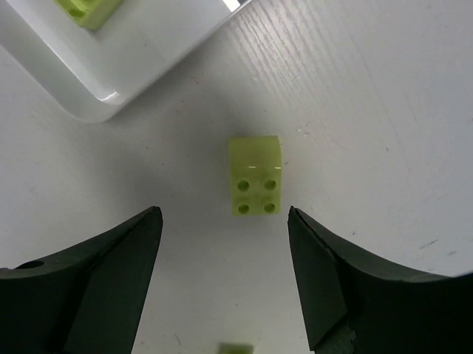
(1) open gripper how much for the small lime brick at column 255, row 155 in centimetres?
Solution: The width of the small lime brick at column 255, row 155 is 3.0 cm.
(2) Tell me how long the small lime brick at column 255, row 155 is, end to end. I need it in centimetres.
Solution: The longest side of the small lime brick at column 255, row 155 is approximately 4.9 cm.
